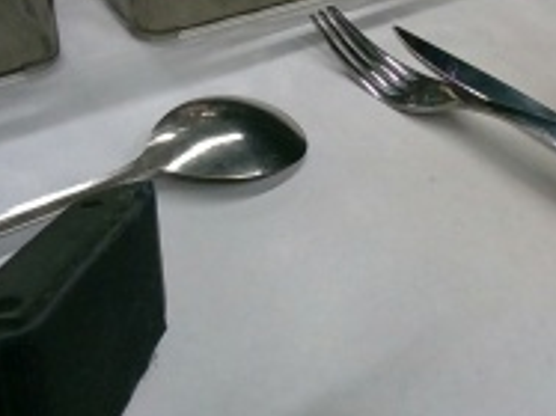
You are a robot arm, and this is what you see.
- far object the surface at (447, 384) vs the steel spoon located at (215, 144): The steel spoon located at (215, 144).
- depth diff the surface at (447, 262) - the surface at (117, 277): 9.8 centimeters.
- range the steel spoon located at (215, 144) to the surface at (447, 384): 9.6 centimeters.
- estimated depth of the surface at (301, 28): 25.0 centimeters.
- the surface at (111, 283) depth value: 8.1 centimeters.
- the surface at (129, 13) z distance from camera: 22.7 centimeters.
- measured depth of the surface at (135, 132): 20.1 centimeters.
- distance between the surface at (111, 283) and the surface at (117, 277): 0.2 centimeters.
